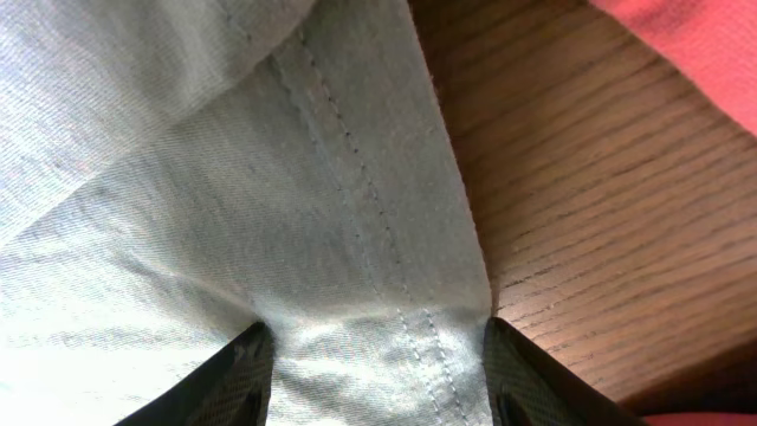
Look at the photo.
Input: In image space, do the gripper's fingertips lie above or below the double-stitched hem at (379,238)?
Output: below
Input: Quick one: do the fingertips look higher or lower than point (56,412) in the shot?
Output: higher
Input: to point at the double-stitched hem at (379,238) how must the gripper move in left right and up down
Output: 0.1cm right, then 3.2cm up
